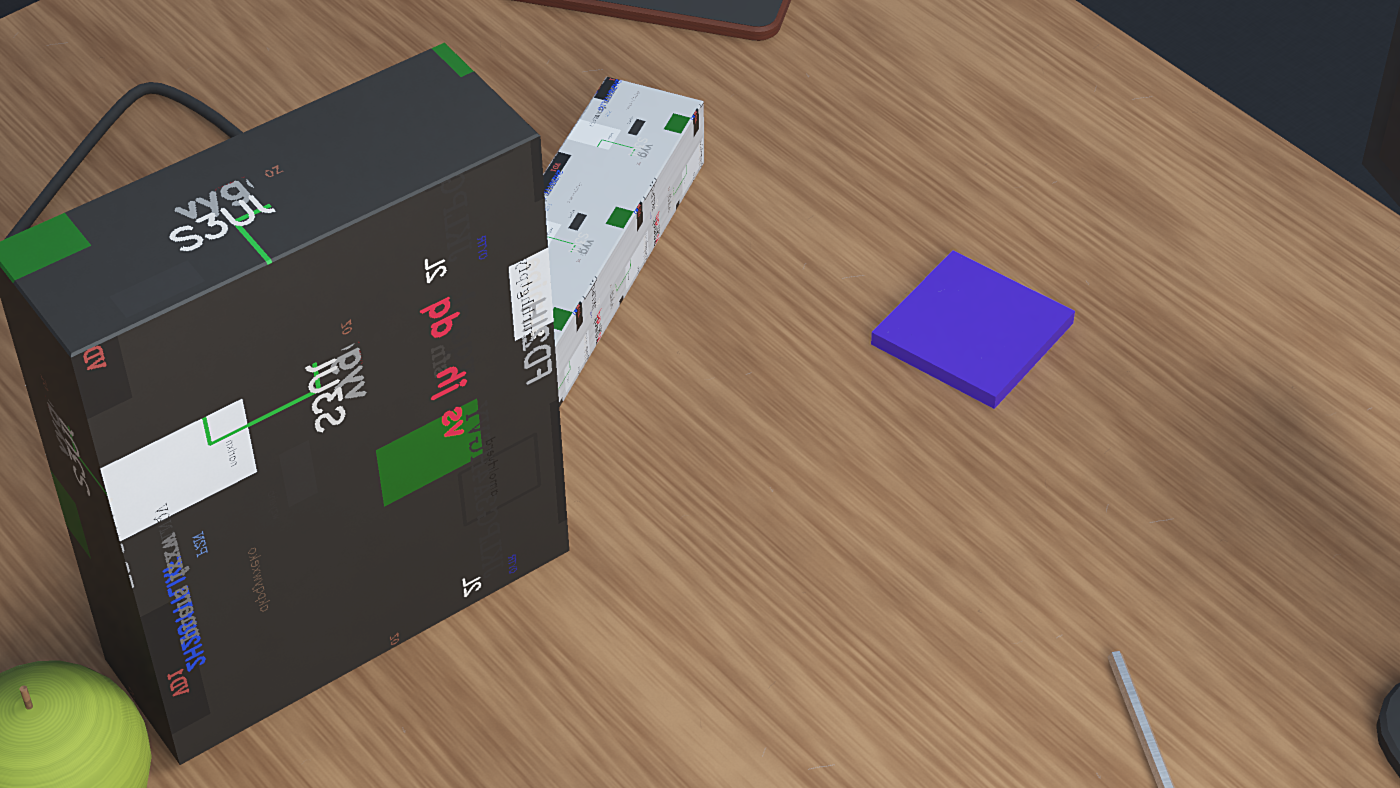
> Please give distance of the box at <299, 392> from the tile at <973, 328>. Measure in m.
About 0.329 metres
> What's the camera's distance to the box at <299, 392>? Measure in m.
About 0.849 metres
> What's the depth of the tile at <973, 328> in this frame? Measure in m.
About 1.069 metres
